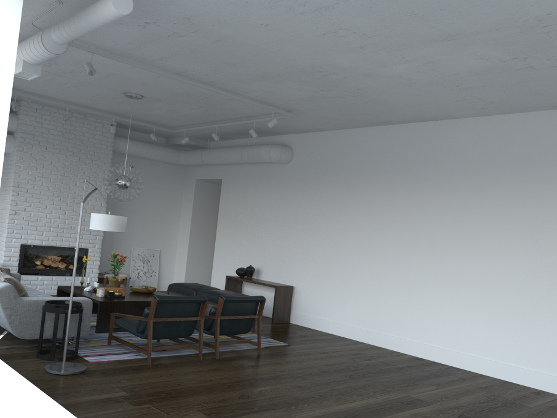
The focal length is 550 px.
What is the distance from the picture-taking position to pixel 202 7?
14.8 feet

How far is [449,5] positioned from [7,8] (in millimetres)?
2973

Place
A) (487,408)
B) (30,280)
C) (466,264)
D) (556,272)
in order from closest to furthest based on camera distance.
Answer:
(487,408), (556,272), (466,264), (30,280)

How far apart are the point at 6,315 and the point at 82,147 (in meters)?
5.02

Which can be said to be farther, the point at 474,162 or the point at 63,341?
the point at 474,162

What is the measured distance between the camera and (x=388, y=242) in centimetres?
783

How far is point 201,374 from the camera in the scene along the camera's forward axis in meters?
5.31

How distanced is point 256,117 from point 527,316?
4.76 m

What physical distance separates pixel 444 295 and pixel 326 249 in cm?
219

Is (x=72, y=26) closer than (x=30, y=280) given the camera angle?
Yes

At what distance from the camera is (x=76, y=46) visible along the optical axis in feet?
18.7

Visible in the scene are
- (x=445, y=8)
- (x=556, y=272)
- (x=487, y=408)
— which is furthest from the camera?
(x=556, y=272)

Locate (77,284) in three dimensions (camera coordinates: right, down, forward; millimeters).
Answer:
(-3592, 1344, 9808)

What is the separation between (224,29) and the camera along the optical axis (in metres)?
4.96

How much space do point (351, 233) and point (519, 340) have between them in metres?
2.90

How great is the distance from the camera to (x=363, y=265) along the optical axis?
8.12 m

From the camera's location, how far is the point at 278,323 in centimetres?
889

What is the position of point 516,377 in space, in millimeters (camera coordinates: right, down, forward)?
(2782, 1967, 6284)

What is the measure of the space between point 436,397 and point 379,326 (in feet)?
8.19

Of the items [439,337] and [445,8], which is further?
[439,337]

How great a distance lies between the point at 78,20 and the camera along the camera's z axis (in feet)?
13.4

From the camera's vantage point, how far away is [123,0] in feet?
12.3

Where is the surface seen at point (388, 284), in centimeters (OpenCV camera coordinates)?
(158, 107, 776)
